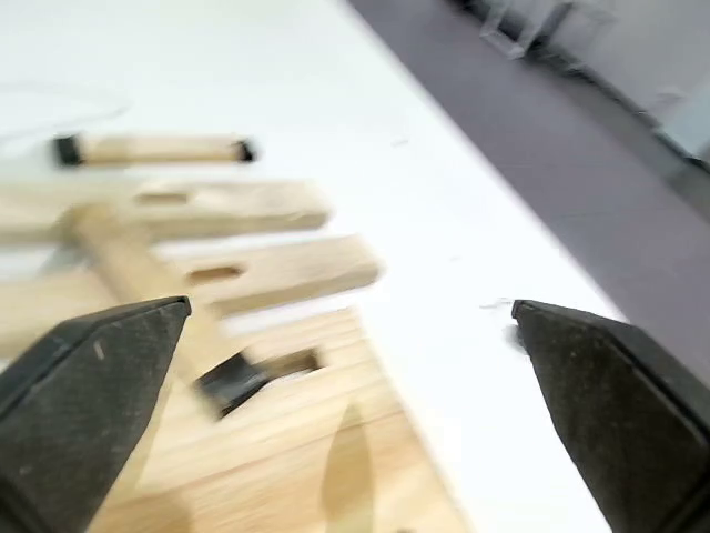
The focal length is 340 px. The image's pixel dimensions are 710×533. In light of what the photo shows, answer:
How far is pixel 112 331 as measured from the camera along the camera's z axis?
0.245ft

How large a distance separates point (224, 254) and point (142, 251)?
0.040m

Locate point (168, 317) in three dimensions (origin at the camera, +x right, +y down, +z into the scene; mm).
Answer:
(-53, 9, 97)

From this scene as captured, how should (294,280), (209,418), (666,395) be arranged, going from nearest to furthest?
(666,395) < (209,418) < (294,280)

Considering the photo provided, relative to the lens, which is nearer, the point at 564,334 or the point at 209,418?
the point at 564,334

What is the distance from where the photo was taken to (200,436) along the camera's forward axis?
13.0 cm

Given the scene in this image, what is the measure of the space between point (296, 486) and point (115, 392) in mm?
86

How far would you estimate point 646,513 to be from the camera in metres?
0.063

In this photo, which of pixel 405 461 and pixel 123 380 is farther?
pixel 405 461

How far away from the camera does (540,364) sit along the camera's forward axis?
92 millimetres

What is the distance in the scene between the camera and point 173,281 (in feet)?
0.551

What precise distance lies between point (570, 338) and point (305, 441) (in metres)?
0.110

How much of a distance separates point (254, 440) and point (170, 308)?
6.9 centimetres

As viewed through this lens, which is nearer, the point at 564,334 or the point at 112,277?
the point at 564,334

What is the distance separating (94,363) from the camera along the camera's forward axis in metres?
0.070

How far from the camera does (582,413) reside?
0.253 feet

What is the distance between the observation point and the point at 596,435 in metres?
0.074

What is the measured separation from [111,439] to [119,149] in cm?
21.0

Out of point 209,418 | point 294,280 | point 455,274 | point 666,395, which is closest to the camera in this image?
point 666,395

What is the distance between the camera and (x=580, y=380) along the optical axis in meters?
0.077

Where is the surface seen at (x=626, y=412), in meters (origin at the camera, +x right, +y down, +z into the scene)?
(0.054, 0.025, 0.066)

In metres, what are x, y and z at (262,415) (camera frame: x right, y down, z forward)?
(-0.038, 0.055, 0.143)
